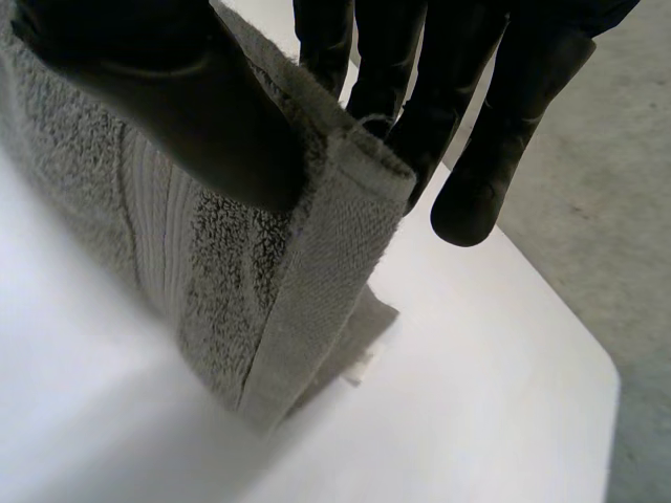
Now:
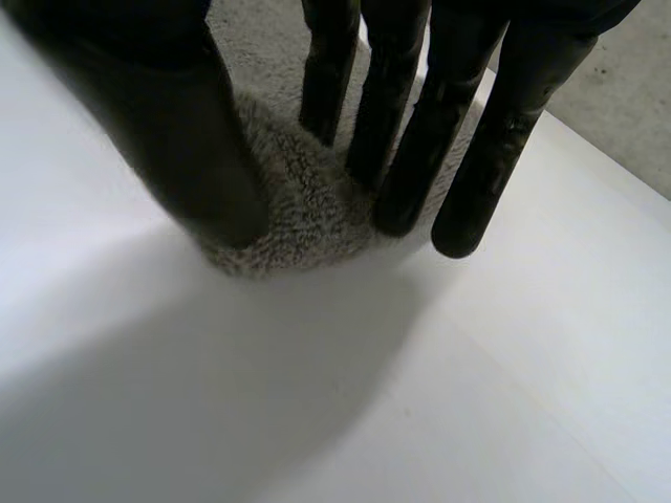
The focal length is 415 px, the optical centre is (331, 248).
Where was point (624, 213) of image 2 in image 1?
[444, 248]
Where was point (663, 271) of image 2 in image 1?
[442, 297]
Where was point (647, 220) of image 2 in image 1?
[465, 255]
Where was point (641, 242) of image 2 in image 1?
[440, 273]
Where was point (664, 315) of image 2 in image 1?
[410, 327]
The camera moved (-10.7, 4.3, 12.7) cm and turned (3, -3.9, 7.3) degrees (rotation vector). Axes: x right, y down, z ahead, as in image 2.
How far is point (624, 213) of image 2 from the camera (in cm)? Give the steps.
Match in image 1: (444, 248)
Lens distortion: small
With the camera's turn undone = (444, 248) rotated by (-3, 3.9, -7.3) degrees = (475, 253)
Parallax in x = 475 − 624 = -149 px
Pixels from centre = 475 − 331 = 144 px
Depth = (focal length × move right − pixels from centre × move ahead) ÷ parallax = (415 × (-10.7) − 144 × 12.7) ÷ (-149) = (-4440.5 − 1828.8) ÷ (-149) = -6269.3 ÷ (-149) = 42.1 cm
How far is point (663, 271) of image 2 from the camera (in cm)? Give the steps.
Match in image 1: (442, 297)
Lens distortion: small
With the camera's turn undone = (442, 297) rotated by (-3, 3.9, -7.3) degrees = (481, 304)
Parallax in x = 481 − 663 = -182 px
Pixels from centre = 481 − 331 = 150 px
Depth = (focal length × move right − pixels from centre × move ahead) ÷ parallax = (415 × (-10.7) − 150 × 12.7) ÷ (-182) = (-4440.5 − 1905) ÷ (-182) = -6345.5 ÷ (-182) = 34.9 cm
